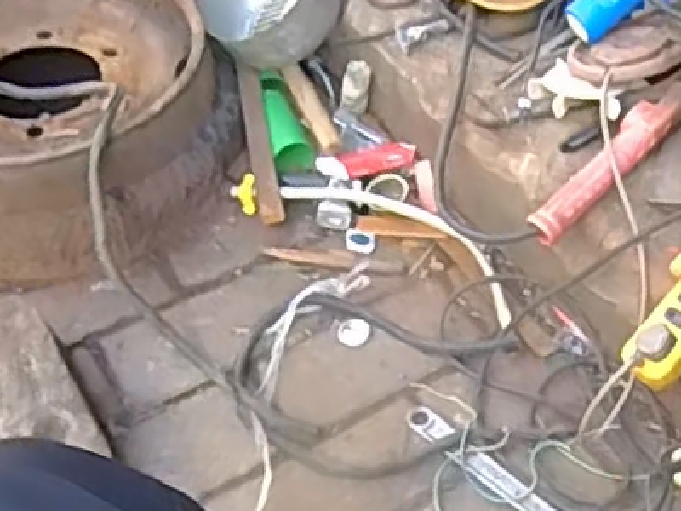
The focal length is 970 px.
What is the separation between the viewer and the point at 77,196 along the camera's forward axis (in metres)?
1.171

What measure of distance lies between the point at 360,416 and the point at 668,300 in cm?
36.0

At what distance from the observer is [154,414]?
1108 millimetres

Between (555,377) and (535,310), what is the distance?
0.085m

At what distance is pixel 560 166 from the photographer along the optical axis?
108.5 centimetres

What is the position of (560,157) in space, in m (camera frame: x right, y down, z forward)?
(0.252, -0.113, 1.088)

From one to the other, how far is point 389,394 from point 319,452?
0.104 m

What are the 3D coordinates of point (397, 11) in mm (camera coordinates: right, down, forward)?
(80, -313, 1279)

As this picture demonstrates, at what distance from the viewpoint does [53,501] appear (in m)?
0.476

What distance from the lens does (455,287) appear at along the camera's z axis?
3.839 ft

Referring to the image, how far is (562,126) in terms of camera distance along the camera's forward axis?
109.5cm

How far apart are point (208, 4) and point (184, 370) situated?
1.782 feet

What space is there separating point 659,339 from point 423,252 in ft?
1.270

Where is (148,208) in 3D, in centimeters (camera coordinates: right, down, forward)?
(-21.3, -5.3, 123.3)

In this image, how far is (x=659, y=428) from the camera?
1002 millimetres

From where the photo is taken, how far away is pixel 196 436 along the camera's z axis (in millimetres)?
1086

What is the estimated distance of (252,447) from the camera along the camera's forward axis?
41.48 inches
